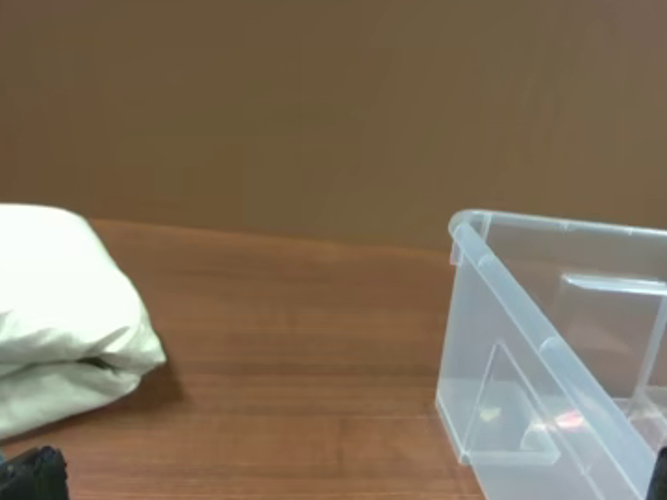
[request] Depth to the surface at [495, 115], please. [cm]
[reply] 59.8 centimeters.
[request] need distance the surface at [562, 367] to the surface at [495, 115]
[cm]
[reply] 41.0 centimeters.
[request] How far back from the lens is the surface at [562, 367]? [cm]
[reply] 23.6 centimeters.
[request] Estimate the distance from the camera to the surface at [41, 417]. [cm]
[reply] 34.1 centimeters.
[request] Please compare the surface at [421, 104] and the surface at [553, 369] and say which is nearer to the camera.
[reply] The surface at [553, 369].
